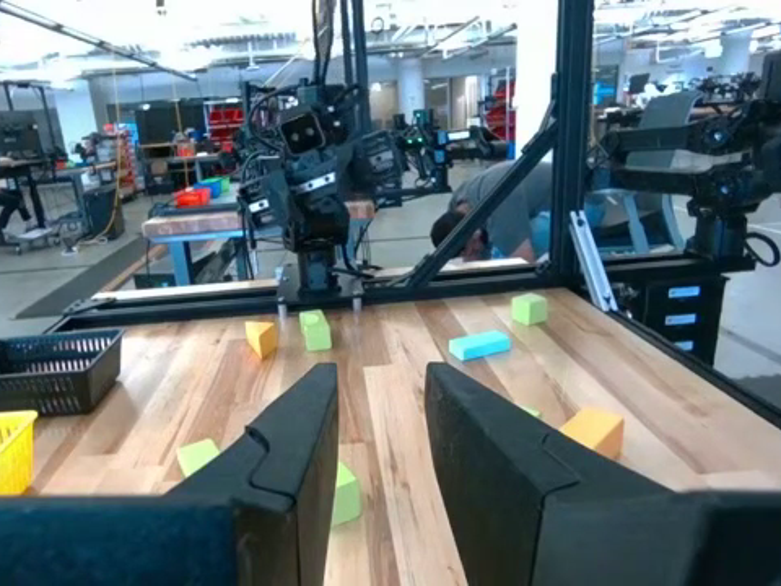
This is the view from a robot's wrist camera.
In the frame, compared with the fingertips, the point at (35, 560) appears lower.
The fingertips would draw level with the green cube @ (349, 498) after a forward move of 18.7 cm.
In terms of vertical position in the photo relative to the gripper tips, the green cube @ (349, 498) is further down.
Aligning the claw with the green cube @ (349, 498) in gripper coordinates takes 0.5 cm left and 19.1 cm down.
